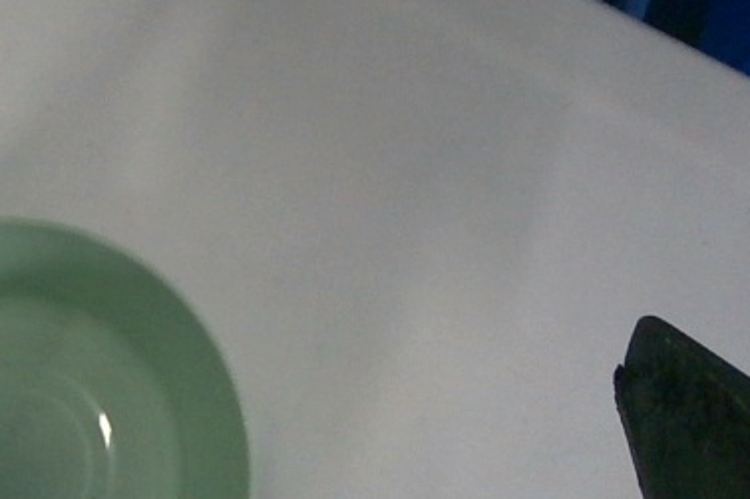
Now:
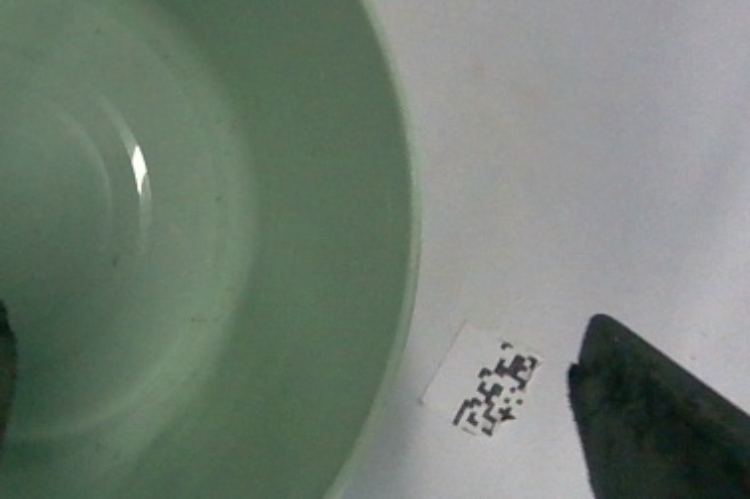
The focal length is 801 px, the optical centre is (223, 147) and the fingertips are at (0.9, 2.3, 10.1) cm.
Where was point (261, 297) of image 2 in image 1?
out of view
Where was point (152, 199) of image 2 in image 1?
[116, 456]
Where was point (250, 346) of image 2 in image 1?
out of view
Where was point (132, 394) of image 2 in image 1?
out of view
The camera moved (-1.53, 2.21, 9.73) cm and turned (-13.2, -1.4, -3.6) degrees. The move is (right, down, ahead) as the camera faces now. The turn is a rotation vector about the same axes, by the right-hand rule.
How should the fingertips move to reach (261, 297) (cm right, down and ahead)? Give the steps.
Match in image 1: out of view, so can't triangulate
Depth ≈ 13.1 cm
Right of the camera = (x − centre x) × depth / focal length = (261 − 223) × 13.1 / 801 = 0.6 cm
Down from the camera = (y − centre y) × depth / focal length = (297 − 147) × 13.1 / 801 = 2.5 cm
Offset = (right, down, depth) − fingertips = (0.6, 2.5, 13.1) − (0.9, 2.3, 10.1) = (-0.3, 0.2, 3.0) cm
Would closing now pinch that exact spot? no
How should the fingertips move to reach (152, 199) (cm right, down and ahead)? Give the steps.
Match in image 1: (116, 456)
Lens distortion: too large to triangulate
Depth ≈ 13.8 cm
Right of the camera = (x − centre x) × depth / focal length = (152 − 223) × 13.8 / 801 = -1.2 cm
Down from the camera = (y − centre y) × depth / focal length = (199 − 147) × 13.8 / 801 = 0.9 cm
Offset = (right, down, depth) − fingertips = (-1.2, 0.9, 13.8) − (0.9, 2.3, 10.1) = (-2.1, -1.4, 3.7) cm
Would closing now pinch that exact spot? no
